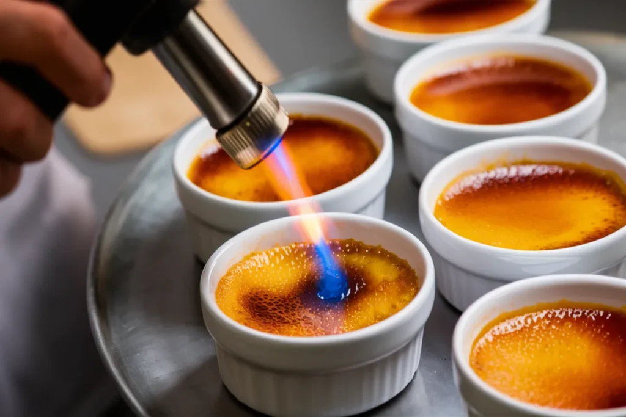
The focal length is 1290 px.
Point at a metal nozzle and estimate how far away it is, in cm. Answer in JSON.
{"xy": [224, 91], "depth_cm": 46.9}
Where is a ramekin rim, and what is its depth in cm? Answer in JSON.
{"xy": [330, 338], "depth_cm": 46.1}
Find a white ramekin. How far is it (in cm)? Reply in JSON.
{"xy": [246, 215], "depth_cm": 54.6}
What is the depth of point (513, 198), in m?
0.561
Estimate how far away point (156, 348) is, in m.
0.523
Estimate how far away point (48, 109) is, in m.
0.481
